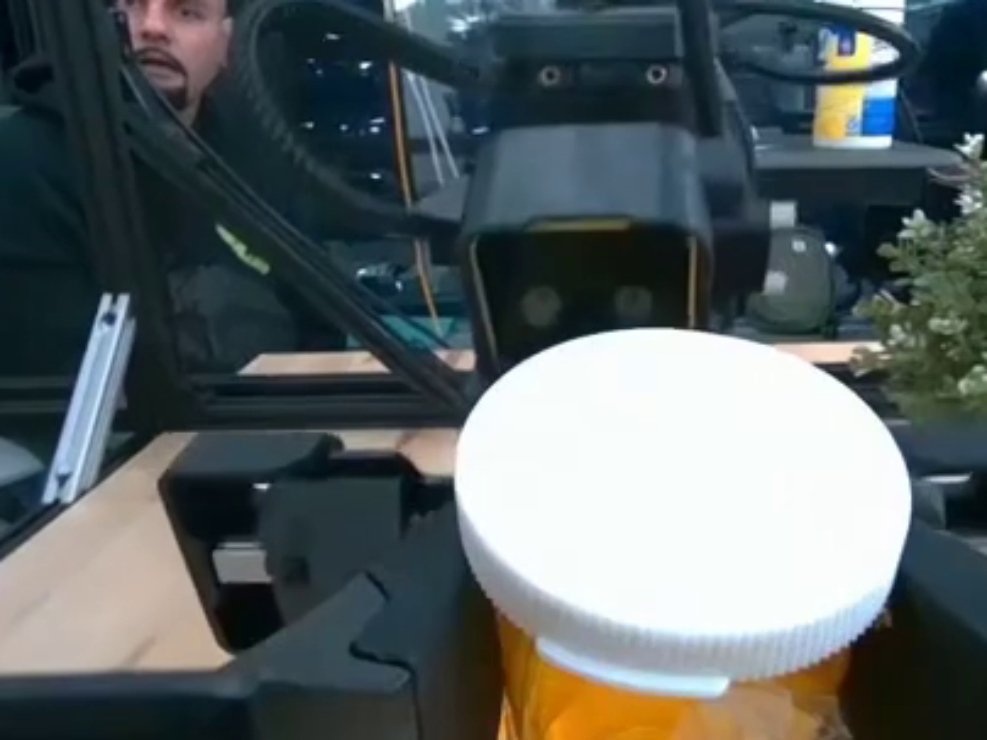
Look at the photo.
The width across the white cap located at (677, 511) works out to 0.041 m.
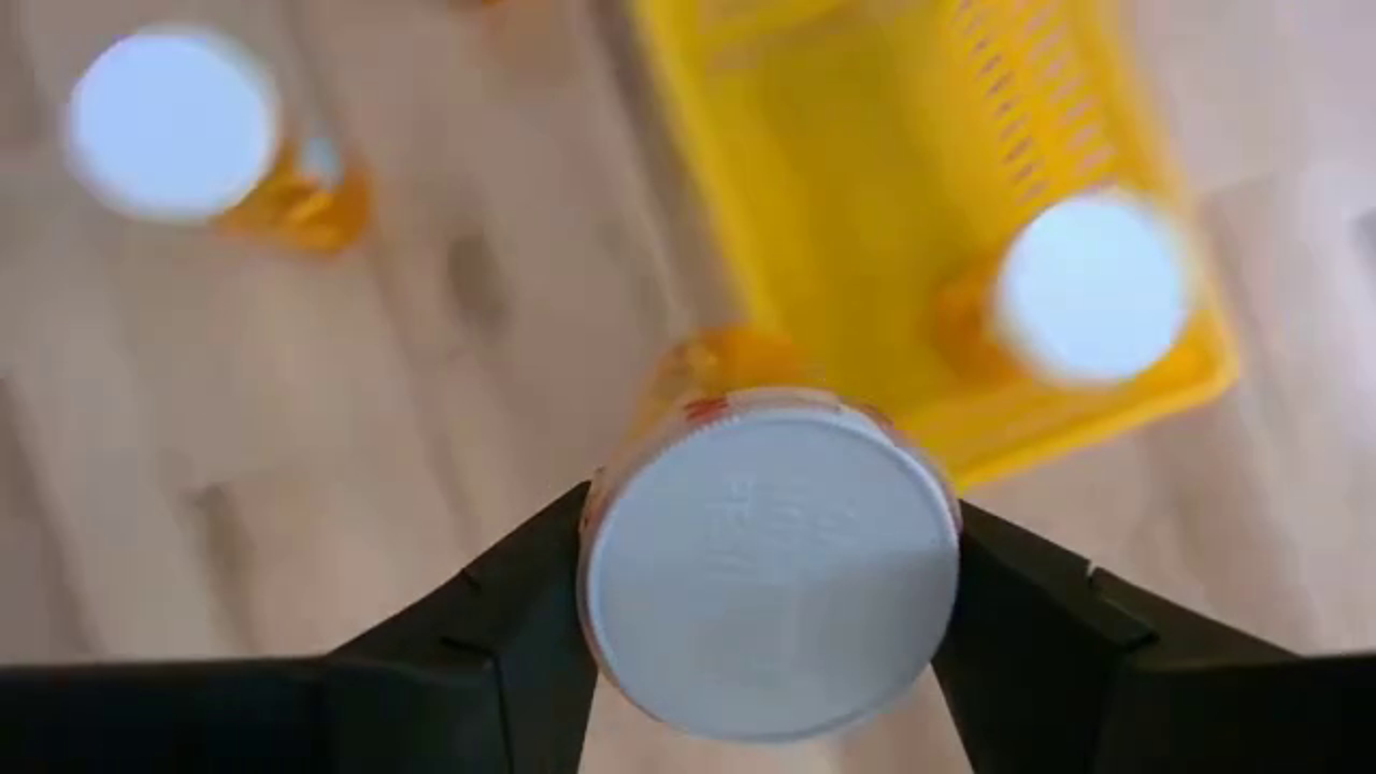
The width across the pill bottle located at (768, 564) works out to 0.046 m.
